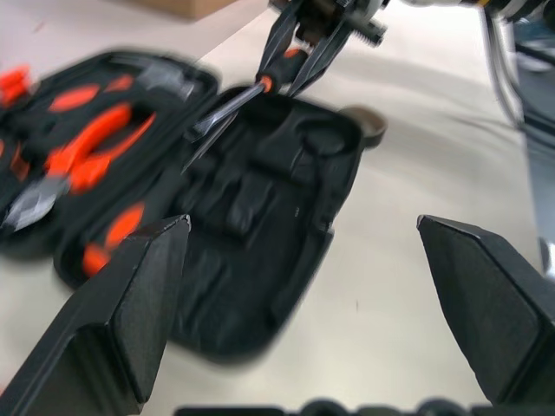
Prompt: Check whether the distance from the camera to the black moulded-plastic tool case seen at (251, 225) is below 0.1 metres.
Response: no

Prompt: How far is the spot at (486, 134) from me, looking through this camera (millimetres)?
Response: 359 millimetres

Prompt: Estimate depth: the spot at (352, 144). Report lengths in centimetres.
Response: 29.5 centimetres

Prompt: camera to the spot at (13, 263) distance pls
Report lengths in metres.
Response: 0.205 metres

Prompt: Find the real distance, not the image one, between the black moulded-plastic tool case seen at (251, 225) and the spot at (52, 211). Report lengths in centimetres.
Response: 12.5 centimetres

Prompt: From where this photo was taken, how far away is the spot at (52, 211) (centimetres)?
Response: 21.2 centimetres

